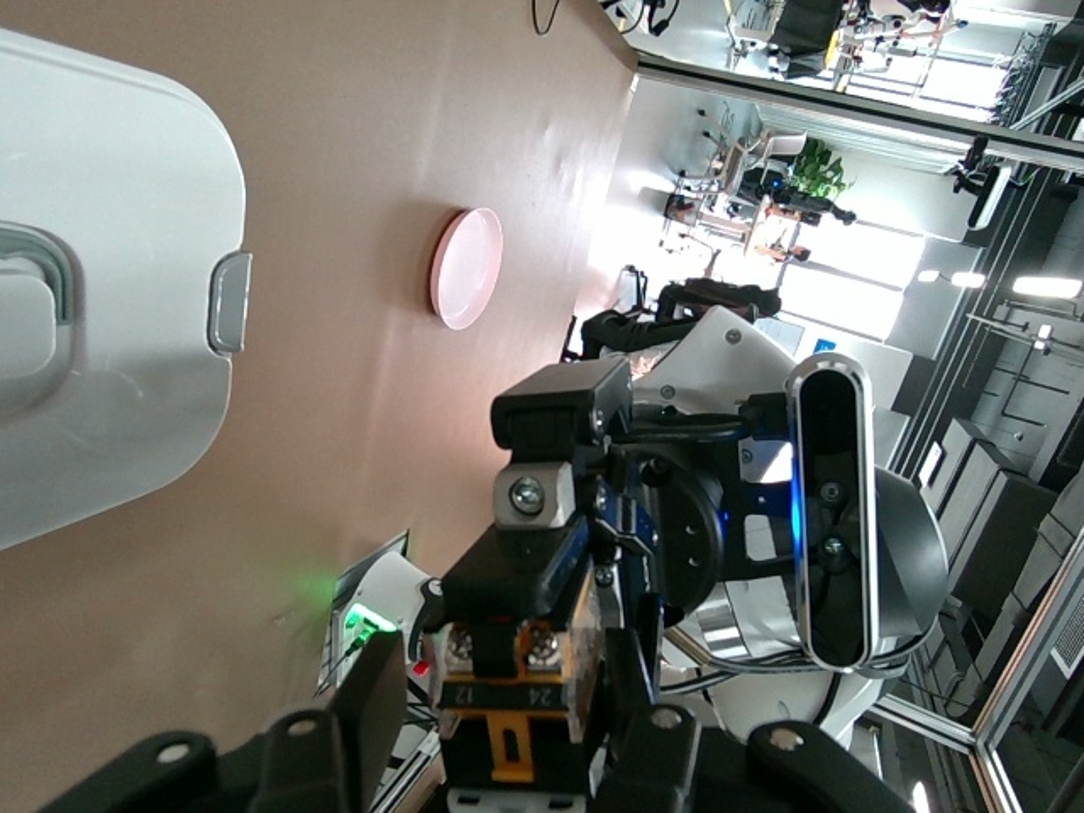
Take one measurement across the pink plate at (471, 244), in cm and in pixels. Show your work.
Real size ≈ 16.9 cm
Edge pixels: (451, 328), (481, 208)
Size in pixels = sqrt((481 - 451)^2 + (328 - 208)^2) = 124 px
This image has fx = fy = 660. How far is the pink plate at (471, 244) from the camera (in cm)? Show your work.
Depth = focal length * real size / size in pixels = 660 * 16.9 / 124 = 90.0 cm
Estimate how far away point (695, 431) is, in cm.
24.7
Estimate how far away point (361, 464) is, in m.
0.870
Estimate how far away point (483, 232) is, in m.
0.918
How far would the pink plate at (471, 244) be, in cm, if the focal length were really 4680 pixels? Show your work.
Depth = focal length * real size / size in pixels = 4680 * 16.9 / 124 = 637.8 cm
